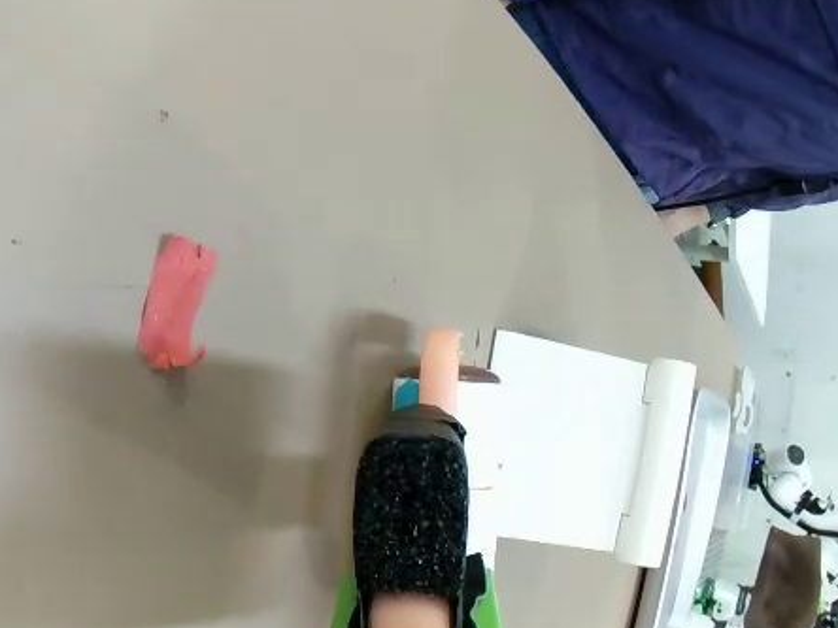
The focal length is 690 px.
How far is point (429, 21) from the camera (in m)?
0.263
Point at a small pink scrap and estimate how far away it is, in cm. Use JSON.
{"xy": [174, 298], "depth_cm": 18.8}
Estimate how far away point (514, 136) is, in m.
0.331
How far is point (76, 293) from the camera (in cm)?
16.4
